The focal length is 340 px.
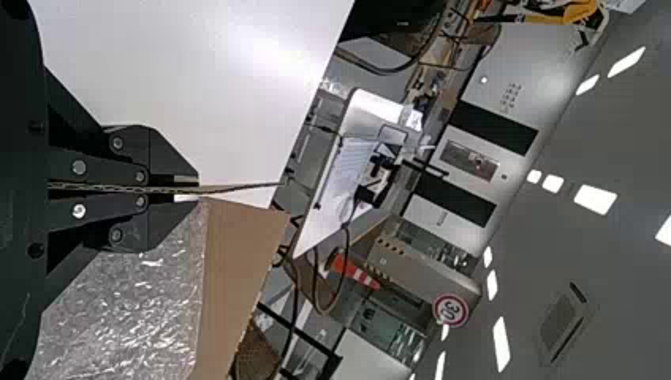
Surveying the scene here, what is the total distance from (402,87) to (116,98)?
450.7 cm

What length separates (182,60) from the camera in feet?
0.98

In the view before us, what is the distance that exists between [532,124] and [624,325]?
22.580ft

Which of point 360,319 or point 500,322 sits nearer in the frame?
point 500,322

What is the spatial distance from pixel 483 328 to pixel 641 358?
3.81 m

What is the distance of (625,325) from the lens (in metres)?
2.67

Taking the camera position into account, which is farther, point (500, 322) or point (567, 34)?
point (567, 34)

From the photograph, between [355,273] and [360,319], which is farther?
[360,319]

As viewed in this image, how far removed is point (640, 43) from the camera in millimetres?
5693

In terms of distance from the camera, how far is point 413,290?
7933mm

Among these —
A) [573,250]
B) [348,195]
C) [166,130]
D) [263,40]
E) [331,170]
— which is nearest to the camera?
[166,130]

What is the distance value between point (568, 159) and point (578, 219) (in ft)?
7.21

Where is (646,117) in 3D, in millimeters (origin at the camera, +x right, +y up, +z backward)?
(3825, 872, -4181)

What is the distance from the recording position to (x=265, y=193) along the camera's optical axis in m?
0.54

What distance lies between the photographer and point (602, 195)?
4228 millimetres

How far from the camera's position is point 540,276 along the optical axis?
15.742 feet

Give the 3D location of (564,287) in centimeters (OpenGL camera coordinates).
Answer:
(265.4, -115.0, -394.8)

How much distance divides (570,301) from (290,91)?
4304 millimetres

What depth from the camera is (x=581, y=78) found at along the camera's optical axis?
7940 mm

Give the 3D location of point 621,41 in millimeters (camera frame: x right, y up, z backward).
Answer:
(5704, 2939, -6790)

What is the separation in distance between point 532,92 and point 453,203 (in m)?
3.35

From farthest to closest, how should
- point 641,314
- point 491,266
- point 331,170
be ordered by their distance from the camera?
point 491,266 > point 641,314 > point 331,170

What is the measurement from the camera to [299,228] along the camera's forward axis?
1107 millimetres
